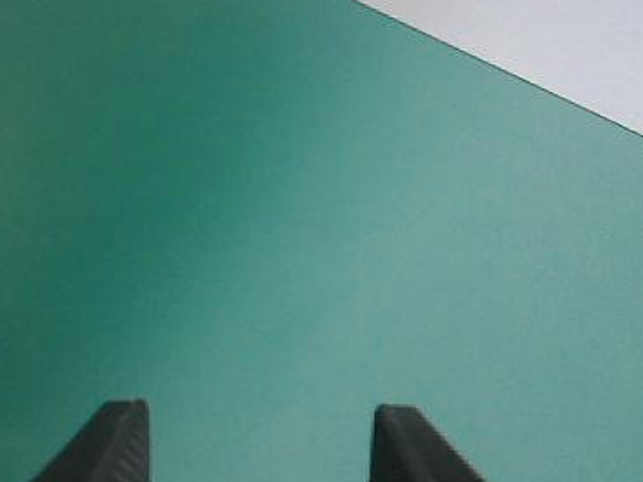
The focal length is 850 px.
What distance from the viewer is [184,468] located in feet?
1.39

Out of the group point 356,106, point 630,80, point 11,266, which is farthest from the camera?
point 630,80

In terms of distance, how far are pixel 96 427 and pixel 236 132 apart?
457 mm

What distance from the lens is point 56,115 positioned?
53.0cm

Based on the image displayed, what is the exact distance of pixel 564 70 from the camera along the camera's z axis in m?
1.88

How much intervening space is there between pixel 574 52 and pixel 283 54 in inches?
57.74

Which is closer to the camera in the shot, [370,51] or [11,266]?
[11,266]

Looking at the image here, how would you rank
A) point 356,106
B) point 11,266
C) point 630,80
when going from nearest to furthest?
point 11,266 < point 356,106 < point 630,80

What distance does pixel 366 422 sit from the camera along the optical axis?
0.46 m

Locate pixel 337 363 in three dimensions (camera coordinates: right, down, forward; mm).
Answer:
(8, 67, 474)

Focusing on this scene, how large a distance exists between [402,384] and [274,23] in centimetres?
28.6

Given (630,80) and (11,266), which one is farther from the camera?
(630,80)

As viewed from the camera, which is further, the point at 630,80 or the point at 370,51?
the point at 630,80

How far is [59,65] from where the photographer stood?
55.4 centimetres

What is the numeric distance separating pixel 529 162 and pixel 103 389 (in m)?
0.32

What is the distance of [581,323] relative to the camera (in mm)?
524

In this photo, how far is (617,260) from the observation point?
557 millimetres

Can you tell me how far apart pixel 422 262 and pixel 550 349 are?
88 mm

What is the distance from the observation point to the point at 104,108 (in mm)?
541

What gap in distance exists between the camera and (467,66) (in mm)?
631

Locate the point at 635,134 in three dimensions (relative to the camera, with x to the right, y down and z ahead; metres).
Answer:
(0.219, -0.075, 0.626)

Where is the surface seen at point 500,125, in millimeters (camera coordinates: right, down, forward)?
(122, -80, 604)

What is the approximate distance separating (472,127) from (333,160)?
106 millimetres
